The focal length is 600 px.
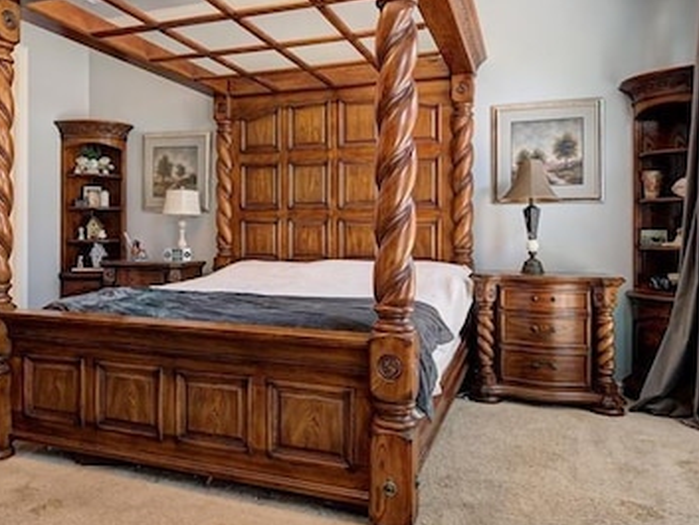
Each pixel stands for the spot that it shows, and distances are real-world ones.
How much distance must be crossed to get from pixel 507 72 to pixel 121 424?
3668 millimetres

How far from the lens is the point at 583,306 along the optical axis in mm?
4060

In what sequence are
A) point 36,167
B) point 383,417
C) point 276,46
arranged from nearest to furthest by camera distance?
point 383,417 < point 276,46 < point 36,167

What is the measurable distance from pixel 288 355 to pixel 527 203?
2744 millimetres

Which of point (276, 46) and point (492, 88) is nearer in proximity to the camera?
point (276, 46)

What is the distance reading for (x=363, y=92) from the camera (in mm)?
4810

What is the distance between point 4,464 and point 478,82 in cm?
402

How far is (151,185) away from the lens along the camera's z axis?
5540mm

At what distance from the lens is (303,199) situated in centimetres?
497

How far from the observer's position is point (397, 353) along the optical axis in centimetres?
220

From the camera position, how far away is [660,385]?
12.9 ft

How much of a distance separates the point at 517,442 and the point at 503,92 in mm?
2602

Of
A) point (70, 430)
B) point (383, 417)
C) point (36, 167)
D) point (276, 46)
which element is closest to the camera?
point (383, 417)

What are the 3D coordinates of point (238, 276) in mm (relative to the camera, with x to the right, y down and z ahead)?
(-819, 98, 4325)

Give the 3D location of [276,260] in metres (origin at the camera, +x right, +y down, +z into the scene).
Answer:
(-0.63, -0.02, 5.01)

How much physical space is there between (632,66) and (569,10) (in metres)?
0.60

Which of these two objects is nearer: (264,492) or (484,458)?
(264,492)

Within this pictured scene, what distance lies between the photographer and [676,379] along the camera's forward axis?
3.88 metres

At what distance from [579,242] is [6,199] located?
378 centimetres

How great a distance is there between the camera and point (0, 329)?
9.02 ft

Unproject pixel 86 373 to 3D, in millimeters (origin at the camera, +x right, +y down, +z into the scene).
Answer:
(-1234, 517, 2714)

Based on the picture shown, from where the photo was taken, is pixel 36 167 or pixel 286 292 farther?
pixel 36 167

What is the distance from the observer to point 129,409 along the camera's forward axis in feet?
8.76
